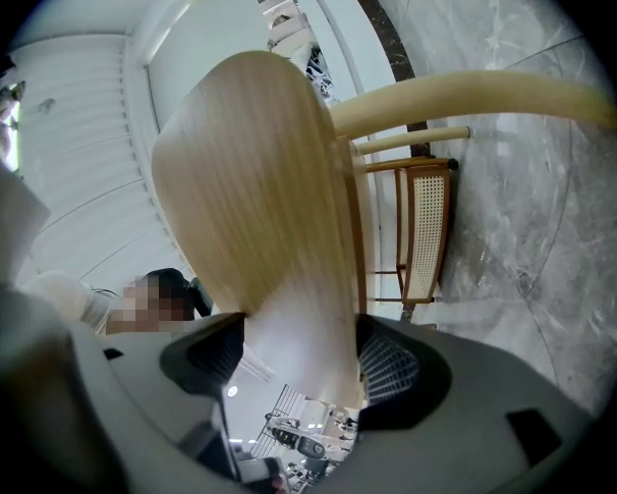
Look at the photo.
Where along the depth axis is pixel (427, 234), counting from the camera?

516 millimeters

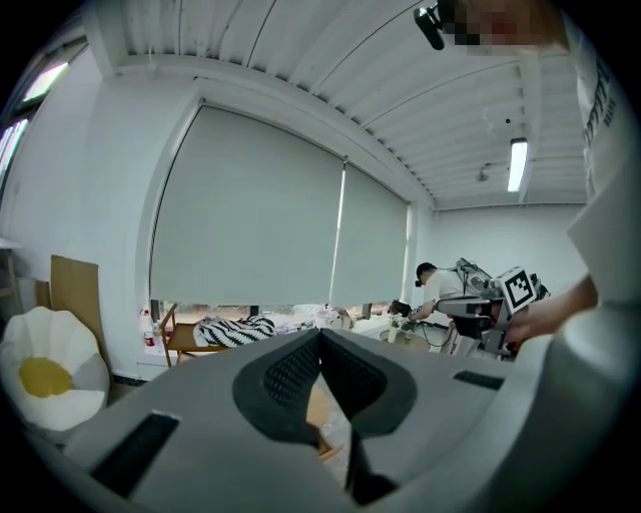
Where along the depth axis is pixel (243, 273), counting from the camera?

1189 millimeters

